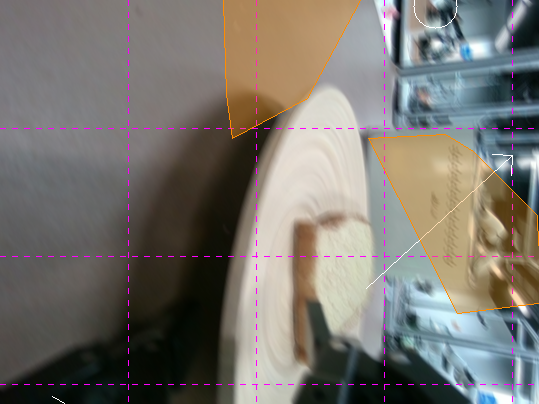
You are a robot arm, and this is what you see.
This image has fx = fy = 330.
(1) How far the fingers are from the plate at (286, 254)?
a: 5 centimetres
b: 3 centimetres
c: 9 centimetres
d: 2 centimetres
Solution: a
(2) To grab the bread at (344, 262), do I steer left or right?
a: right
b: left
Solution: a
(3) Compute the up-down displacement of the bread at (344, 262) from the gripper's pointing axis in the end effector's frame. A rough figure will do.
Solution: Up: 1 centimetre
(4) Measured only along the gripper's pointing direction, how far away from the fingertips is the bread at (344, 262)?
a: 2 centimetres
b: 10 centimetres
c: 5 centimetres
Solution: b
